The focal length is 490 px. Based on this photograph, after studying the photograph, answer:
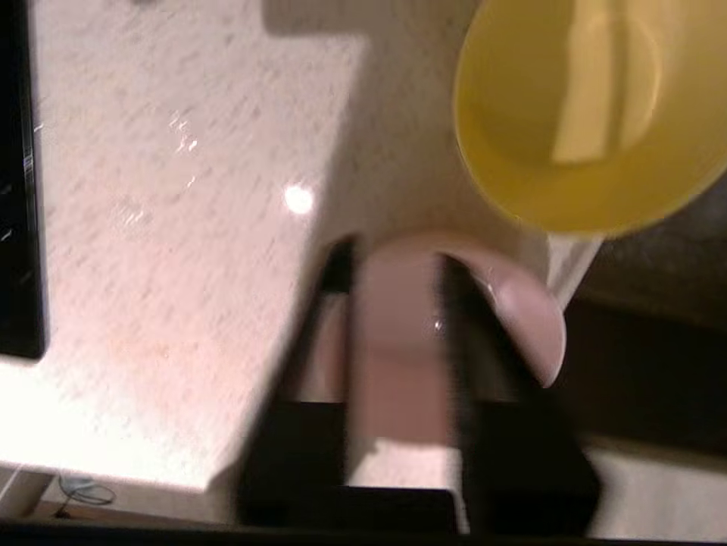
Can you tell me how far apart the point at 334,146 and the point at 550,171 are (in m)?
0.104

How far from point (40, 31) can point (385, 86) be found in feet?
0.490

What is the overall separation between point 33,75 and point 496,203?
0.689ft

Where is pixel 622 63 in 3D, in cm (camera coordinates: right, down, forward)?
(11.8, -9.6, 22.6)

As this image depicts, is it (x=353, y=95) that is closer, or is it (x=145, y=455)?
(x=353, y=95)

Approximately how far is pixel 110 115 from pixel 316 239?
0.368ft

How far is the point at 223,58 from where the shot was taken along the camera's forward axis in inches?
8.41

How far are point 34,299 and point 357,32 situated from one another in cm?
21.6

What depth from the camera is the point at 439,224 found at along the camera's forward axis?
0.261m

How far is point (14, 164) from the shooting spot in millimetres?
225

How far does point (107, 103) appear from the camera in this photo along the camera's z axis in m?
0.217

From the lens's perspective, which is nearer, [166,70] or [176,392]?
[166,70]

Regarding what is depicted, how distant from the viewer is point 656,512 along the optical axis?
15.52 inches

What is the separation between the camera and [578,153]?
0.236 meters

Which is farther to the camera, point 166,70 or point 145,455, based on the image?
point 145,455

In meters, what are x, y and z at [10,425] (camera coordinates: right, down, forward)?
(-0.220, 0.095, 0.294)

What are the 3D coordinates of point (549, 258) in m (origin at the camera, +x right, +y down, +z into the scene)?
(0.104, -0.008, 0.279)

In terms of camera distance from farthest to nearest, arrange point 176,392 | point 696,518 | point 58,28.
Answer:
point 696,518, point 176,392, point 58,28

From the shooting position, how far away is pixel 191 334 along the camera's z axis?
278 millimetres

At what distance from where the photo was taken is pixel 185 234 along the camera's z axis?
0.825 ft

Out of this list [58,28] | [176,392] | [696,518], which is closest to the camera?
[58,28]

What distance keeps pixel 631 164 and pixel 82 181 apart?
25.9 cm

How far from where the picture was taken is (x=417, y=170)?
246mm
